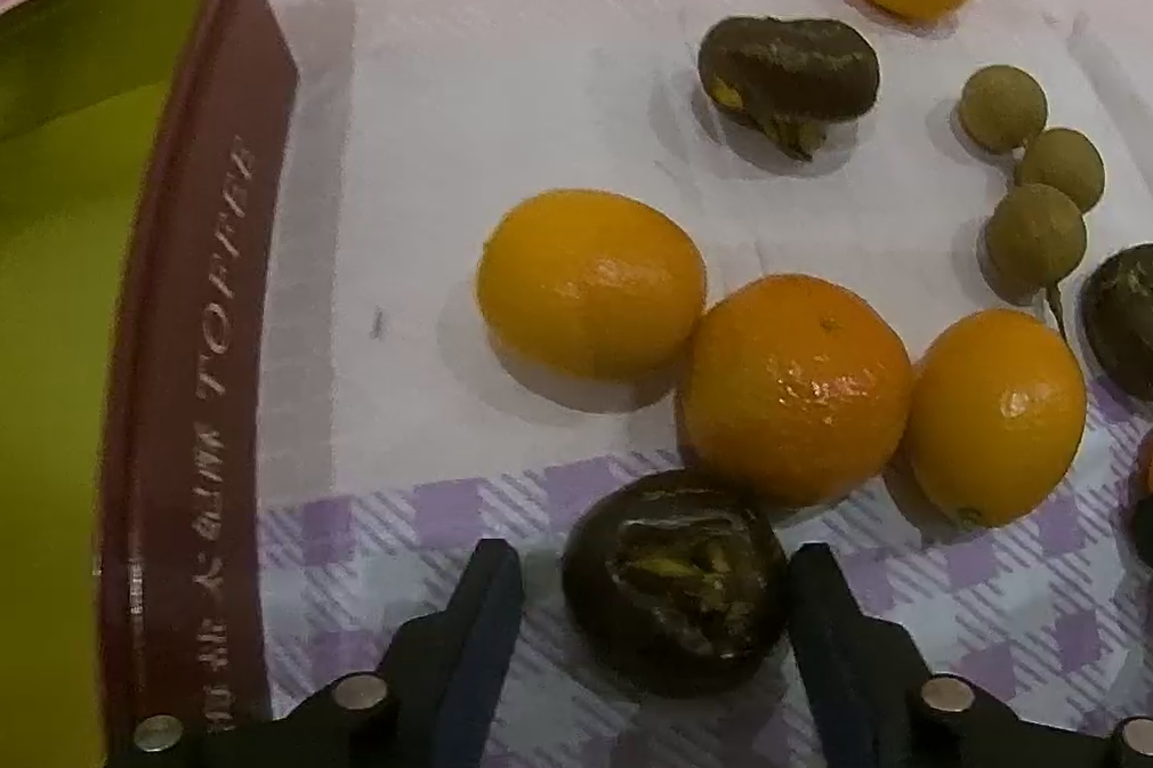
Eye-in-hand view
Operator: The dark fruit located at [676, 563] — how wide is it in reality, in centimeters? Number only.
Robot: 3.5
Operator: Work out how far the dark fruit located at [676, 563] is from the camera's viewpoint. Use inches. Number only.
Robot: 4.2
